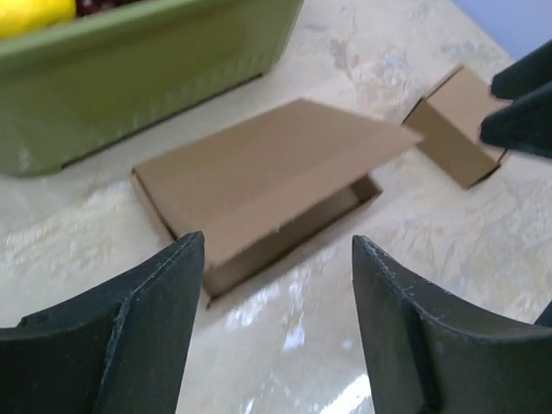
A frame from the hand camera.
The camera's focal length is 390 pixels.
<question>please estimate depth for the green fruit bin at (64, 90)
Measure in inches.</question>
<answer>10.1 inches</answer>
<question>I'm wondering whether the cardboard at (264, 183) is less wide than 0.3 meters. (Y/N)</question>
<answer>Y</answer>
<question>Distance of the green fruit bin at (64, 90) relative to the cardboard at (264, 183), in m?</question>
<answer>0.149 meters</answer>
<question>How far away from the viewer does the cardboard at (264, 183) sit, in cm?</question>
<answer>28.4 centimeters</answer>
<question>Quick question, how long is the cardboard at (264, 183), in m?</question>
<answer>0.205 meters</answer>
